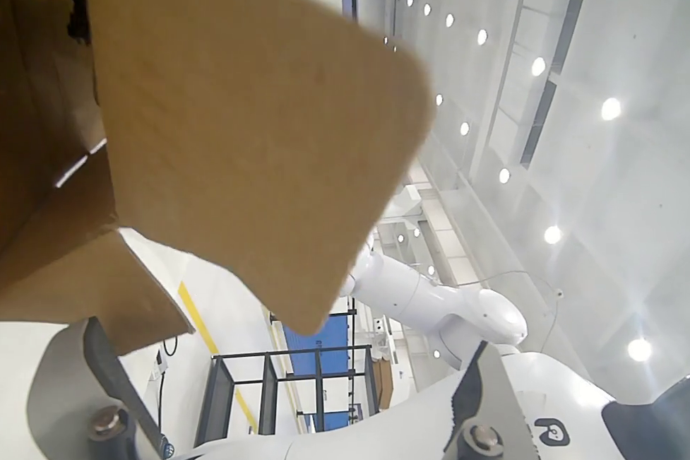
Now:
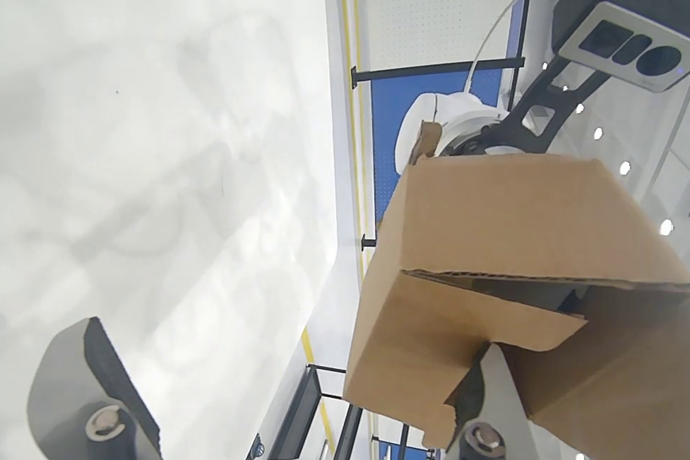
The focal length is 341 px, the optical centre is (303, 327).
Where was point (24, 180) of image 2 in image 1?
out of view
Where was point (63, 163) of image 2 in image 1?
out of view
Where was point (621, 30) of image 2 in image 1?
out of view
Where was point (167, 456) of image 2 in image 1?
out of view
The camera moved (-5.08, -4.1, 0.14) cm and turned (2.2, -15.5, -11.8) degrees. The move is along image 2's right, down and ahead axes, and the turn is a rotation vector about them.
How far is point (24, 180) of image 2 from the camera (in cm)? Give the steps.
In image 1: out of view, so can't triangulate
Estimated depth ≈ 14.8 cm
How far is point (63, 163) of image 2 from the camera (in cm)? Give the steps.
In image 1: out of view, so can't triangulate
Estimated depth ≈ 16.4 cm
